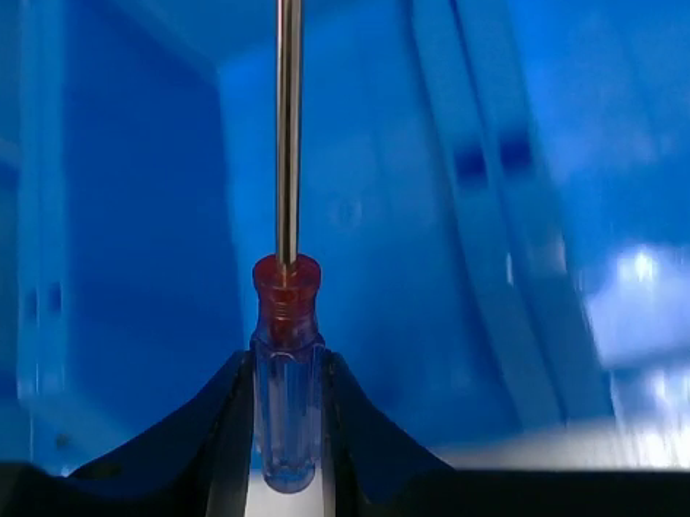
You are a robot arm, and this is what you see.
Check whether the distance from the camera to the spot at pixel (113, 324) exceeds 10 centimeters.
Answer: yes
Check whether the distance from the camera to the blue-handled screwdriver located at (286, 433) exceeds 8.9 centimeters.
Answer: yes
Check whether the distance from the camera to the spot at pixel (333, 316) exceeds 57 centimeters.
Answer: no
Check whether the distance from the camera to the spot at pixel (309, 247) exceeds 20 centimeters.
Answer: yes
Check whether the distance from the camera to the spot at pixel (667, 69) exceeds 11 centimeters.
Answer: yes
Check whether the distance from the camera to the spot at pixel (362, 232) exceeds 20 centimeters.
Answer: yes
Along the viewing direction, how far away is the spot at pixel (667, 354) (centimetres)? Just the number.
Answer: 20.8
the depth at the spot at pixel (98, 59) (centimetres)? Just the number.
Answer: 23.9
